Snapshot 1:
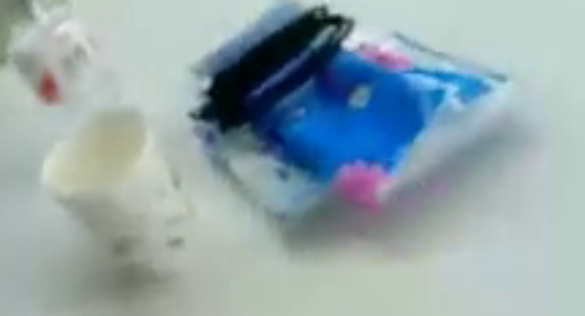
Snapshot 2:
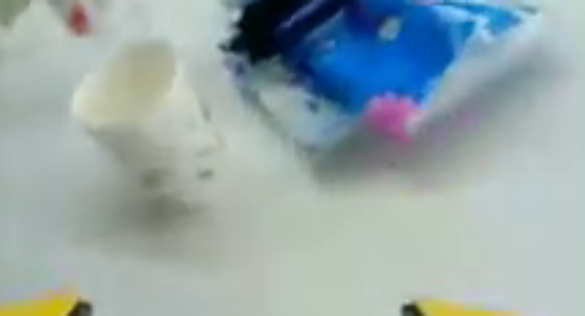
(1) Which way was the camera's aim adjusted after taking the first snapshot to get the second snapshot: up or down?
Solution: Down.
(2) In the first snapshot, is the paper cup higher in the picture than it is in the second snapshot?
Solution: No.
